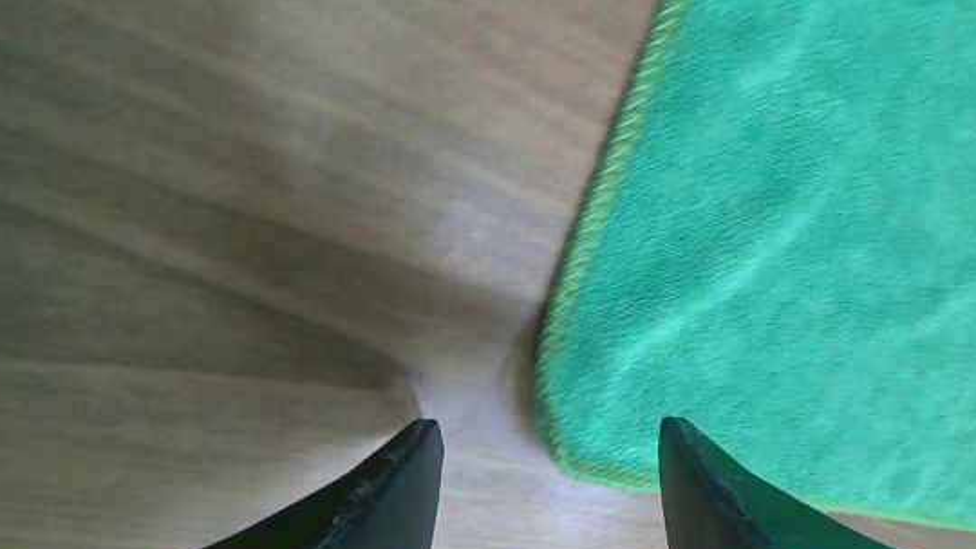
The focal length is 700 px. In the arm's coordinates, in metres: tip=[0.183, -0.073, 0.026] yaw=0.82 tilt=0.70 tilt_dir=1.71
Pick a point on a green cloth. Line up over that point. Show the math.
Green cloth: at (848, 251)
Spot straight below the gripper: (499, 387)
Gap right in the image ≈ 0.112 m
Gap up in the image ≈ 0.021 m
Image right, in the arm's axes = (cos(yaw), sin(yaw)) = (cos(0.82), sin(0.82)) = (0.682, 0.731)
Image up, in the arm's axes = (-sin(yaw), cos(yaw)) = (-0.731, 0.682)
Move = gap right × image right + gap up × image up = 0.112 × (0.682, 0.731) + 0.021 × (-0.731, 0.682) = (0.061, 0.096) m
New position = tip + move = (0.183, -0.073) + (0.061, 0.096) = (0.244, 0.023) m
Distance to move = √(0.061² + 0.096²) = 0.114 m
Lined up before moving (within 0.02 m)? 0.114 ≥ 0.02, so no
